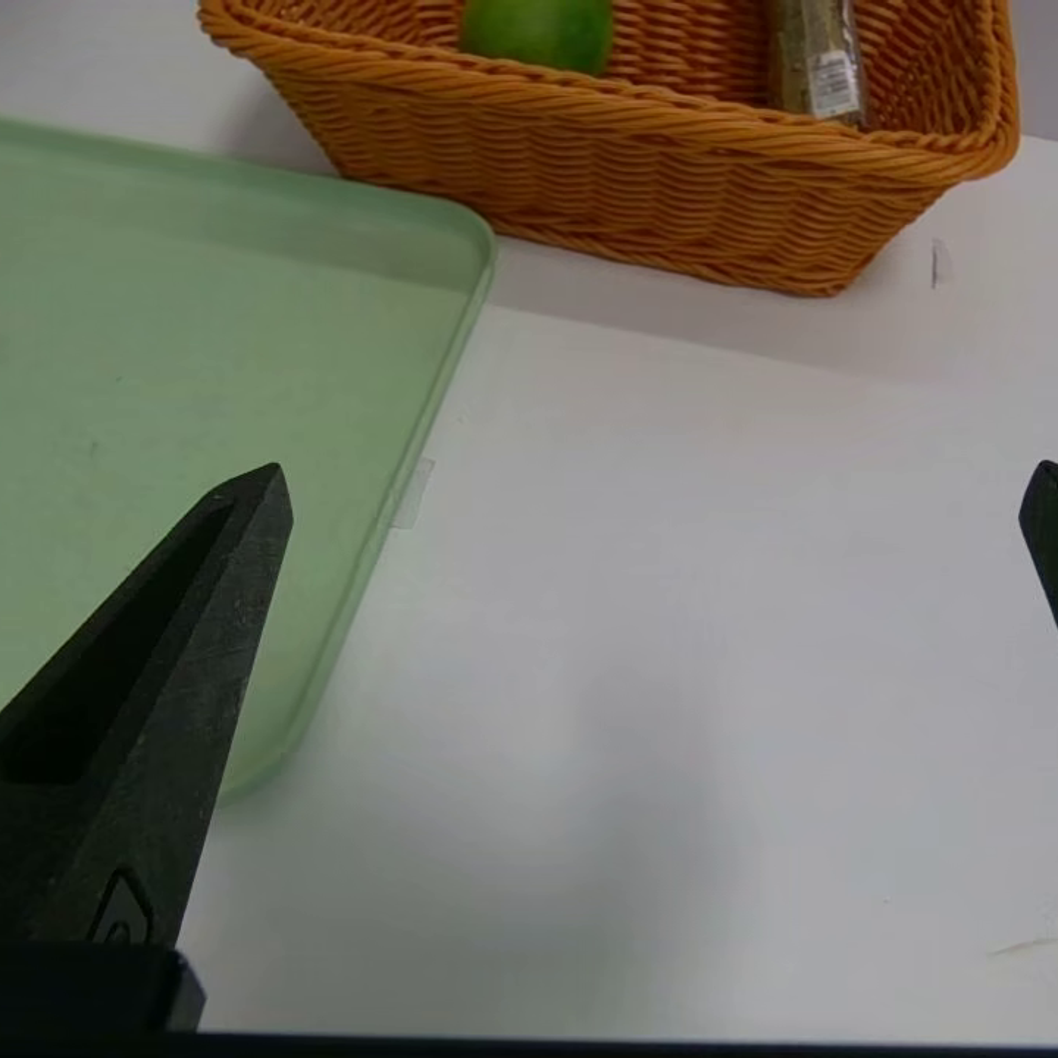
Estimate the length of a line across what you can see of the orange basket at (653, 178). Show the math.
True size ≈ 26.3 cm
Edges: (321, 148), (1017, 148)
Size in pixels = 1017 - 321 = 696 px
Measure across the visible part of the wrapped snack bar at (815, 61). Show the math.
True size ≈ 3.7 cm
Edges: (771, 63), (860, 61)
Size in pixels = sqrt((860 - 771)^2 + (63 - 61)^2) = 89 px
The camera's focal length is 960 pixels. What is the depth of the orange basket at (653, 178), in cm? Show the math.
Distance from the camera = focal length * true size / size in pixels = 960 * 26.3 / 696 = 36.3 cm
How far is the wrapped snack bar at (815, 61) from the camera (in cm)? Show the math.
Distance from the camera = focal length * true size / size in pixels = 960 * 3.7 / 89 = 39.9 cm
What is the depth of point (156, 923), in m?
0.086
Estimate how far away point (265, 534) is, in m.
0.118
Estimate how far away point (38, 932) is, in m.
0.066
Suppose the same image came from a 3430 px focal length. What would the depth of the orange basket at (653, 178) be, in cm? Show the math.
Distance from the camera = focal length * true size / size in pixels = 3430 * 26.3 / 696 = 129.6 cm
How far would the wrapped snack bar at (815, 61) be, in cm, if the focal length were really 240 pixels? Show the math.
Distance from the camera = focal length * true size / size in pixels = 240 * 3.7 / 89 = 10.0 cm
